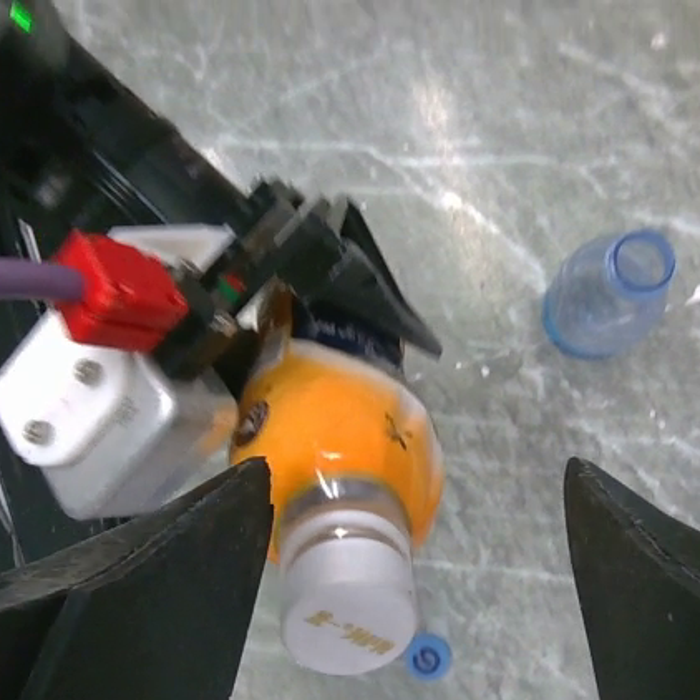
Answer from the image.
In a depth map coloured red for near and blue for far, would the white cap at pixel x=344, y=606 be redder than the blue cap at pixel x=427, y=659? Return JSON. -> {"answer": "yes"}
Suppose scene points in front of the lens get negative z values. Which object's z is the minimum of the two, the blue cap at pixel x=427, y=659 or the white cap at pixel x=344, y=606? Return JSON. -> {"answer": "the blue cap"}
